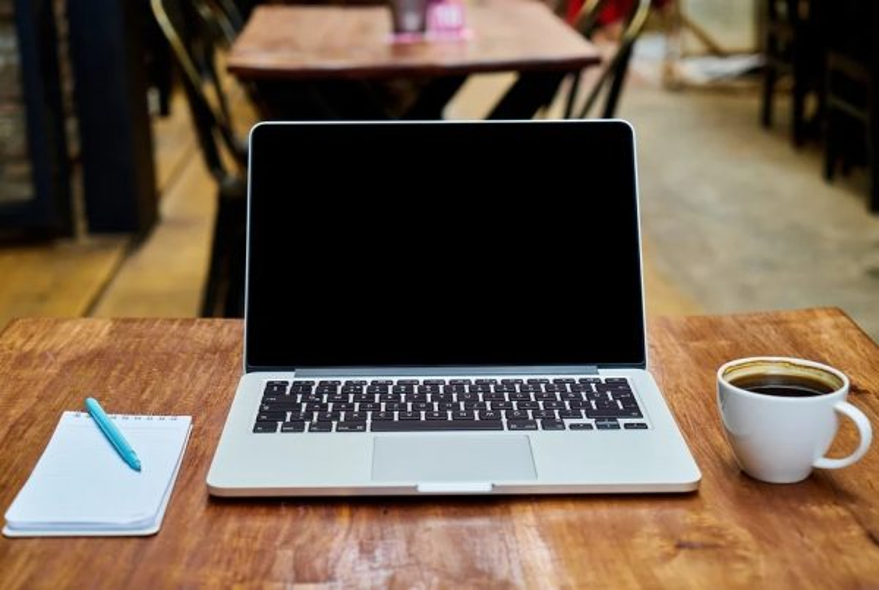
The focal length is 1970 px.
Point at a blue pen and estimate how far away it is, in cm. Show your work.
Location: (112, 434)
Endpoints: (87, 398), (139, 469)
Size in pixels = sqrt((139 - 87)^2 + (469 - 398)^2) = 88 px
Physical size ≈ 6.2 cm
Distance from the camera = focal length * physical size / size in pixels = 1970 * 6.2 / 88 = 138.8 cm
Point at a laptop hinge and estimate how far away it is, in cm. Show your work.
Location: (454, 371)
Endpoints: (296, 371), (595, 371)
Size in pixels = 595 - 296 = 299 px
Physical size ≈ 22.7 cm
Distance from the camera = focal length * physical size / size in pixels = 1970 * 22.7 / 299 = 149.6 cm
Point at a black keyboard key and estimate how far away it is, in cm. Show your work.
Location: (437, 425)
Endpoints: (371, 426), (503, 425)
Size in pixels = sqrt((503 - 371)^2 + (426 - 425)^2) = 132 px
Physical size ≈ 9.4 cm
Distance from the camera = focal length * physical size / size in pixels = 1970 * 9.4 / 132 = 140.3 cm
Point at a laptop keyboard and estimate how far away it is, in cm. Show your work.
Location: (450, 406)
Endpoints: (260, 406), (638, 406)
Size in pixels = 638 - 260 = 378 px
Physical size ≈ 27.6 cm
Distance from the camera = focal length * physical size / size in pixels = 1970 * 27.6 / 378 = 143.8 cm
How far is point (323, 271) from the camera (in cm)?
150.9
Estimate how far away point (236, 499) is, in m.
1.333
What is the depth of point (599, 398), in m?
1.446
